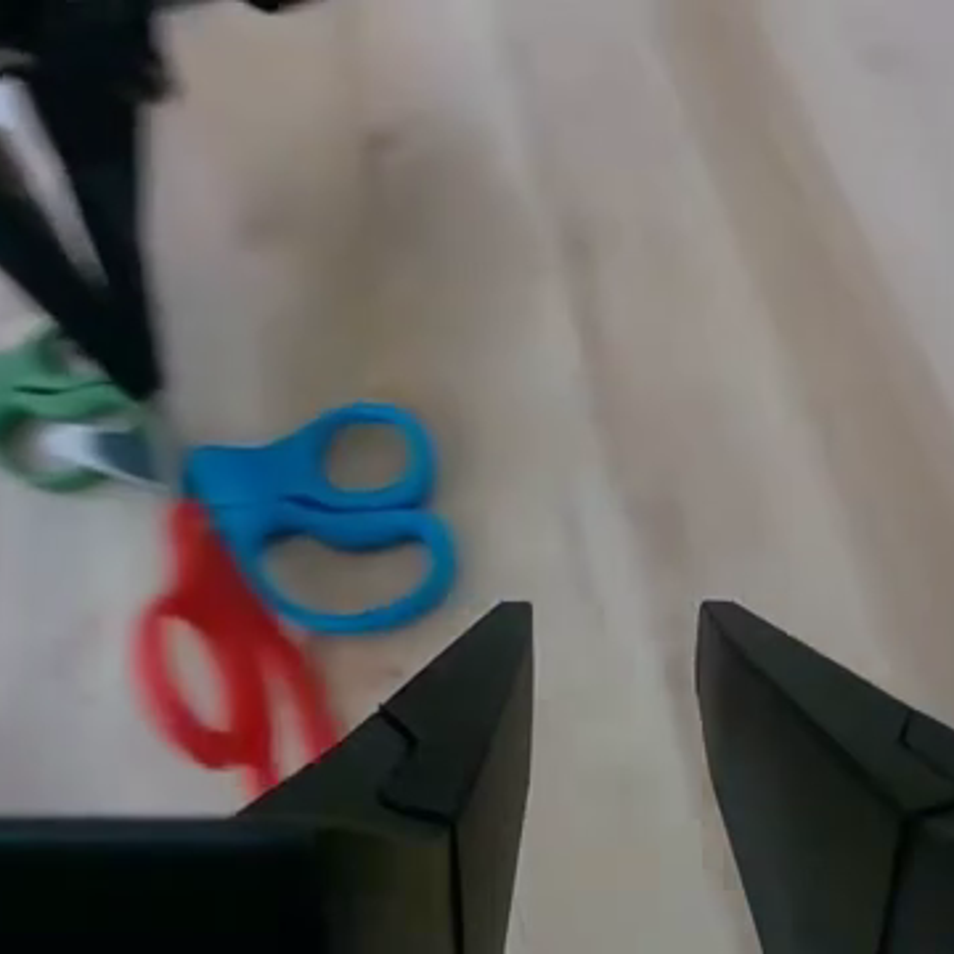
(1) How far to the side of the end effector does the blue-handled scissors at column 263, row 488 lie?
A: left by 7.9 centimeters
B: right by 7.9 centimeters
Solution: A
(2) how far in front of the tool tip is the green-handled scissors at column 11, row 388, along the approach
A: 14.8 centimeters
B: 7.3 centimeters
Solution: A
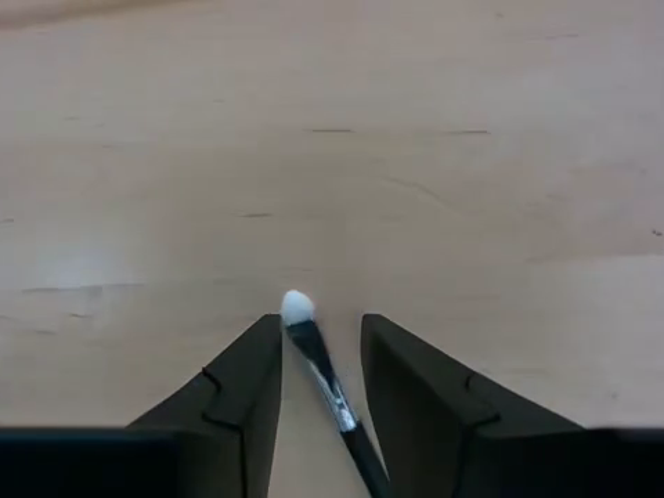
(3) How far to the side of the end effector does the brush handle at column 364, row 454 lie?
Solution: Right by 1.2 centimeters
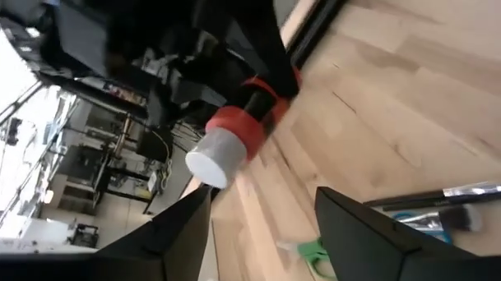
(4) How far to the side of the end effector does the white cap at column 216, row 156 lie?
A: left by 2.2 centimeters
B: right by 2.2 centimeters
Solution: A
